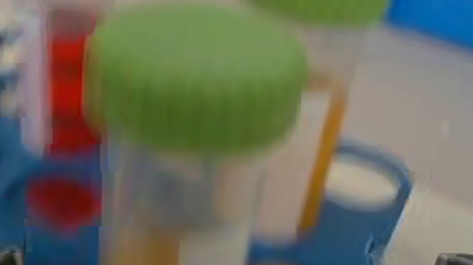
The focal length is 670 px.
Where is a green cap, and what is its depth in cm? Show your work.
Pixel: (189, 78)
Edges: (87, 69), (304, 87)
Size in pixels = √((304 − 87)² + (87 − 69)²) = 218 px
Actual size ≈ 3.4 cm
Distance from the camera = focal length × actual size ÷ size in pixels = 670 × 3.4 ÷ 218 = 10.4 cm
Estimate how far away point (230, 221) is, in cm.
11.2
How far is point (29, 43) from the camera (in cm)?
18.5
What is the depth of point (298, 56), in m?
0.105
